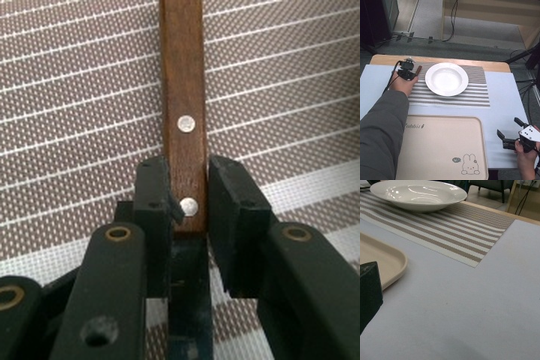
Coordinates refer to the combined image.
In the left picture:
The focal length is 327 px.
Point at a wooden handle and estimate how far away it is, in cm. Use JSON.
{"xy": [183, 113], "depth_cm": 10.3}
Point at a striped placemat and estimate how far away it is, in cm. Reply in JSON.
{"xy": [47, 113], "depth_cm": 12.5}
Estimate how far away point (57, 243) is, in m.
0.11
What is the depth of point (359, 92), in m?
0.13
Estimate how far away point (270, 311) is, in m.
0.07
